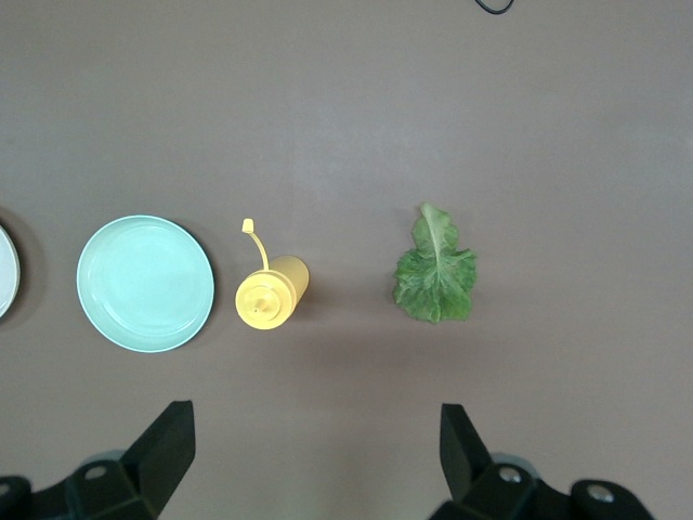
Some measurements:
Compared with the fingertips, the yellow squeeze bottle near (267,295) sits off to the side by 70mm to the left.
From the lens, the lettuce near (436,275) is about 586mm away.
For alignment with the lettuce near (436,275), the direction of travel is right.
